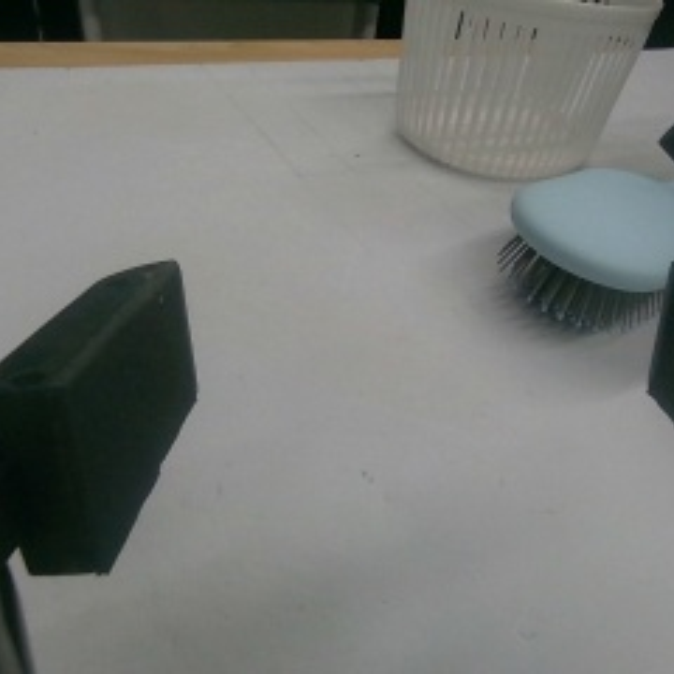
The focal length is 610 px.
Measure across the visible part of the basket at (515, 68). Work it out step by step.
Physical size ~ 12.0 cm
Opposite edges: (397, 89), (619, 89)
Size in pixels = 619 - 397 = 222 px
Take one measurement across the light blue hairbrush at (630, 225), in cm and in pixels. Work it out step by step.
Physical size ~ 6.6 cm
Opposite edges: (623, 173), (643, 317)
Size in pixels = sqrt((643 - 623)**2 + (317 - 173)**2) = 145 px
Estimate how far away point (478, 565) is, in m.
0.166
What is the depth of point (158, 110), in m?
0.334
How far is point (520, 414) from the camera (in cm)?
21.2
